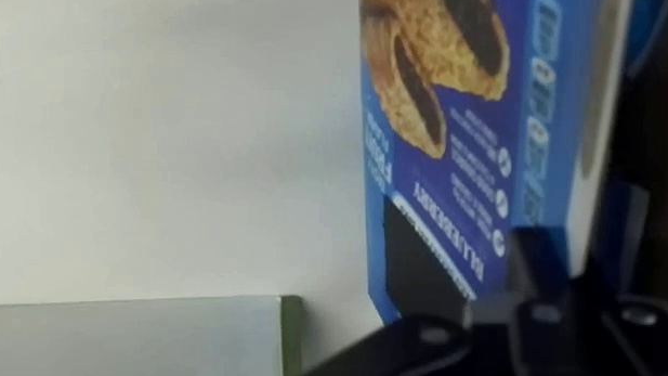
Input: depth from camera for point (565,76)
Output: approximately 0.144 meters
Input: depth from camera for point (18,95)
Output: approximately 0.303 meters
Input: depth from camera for point (43,331)
Output: approximately 0.342 meters
Input: depth from camera for point (489,191)
Output: approximately 0.178 meters
Input: depth from camera for point (236,354)
Output: approximately 0.340 meters
Input: depth from camera for point (466,133)
Output: approximately 0.186 meters
Input: What's the z-distance of point (215,113) from the camera?
Output: approximately 0.316 meters
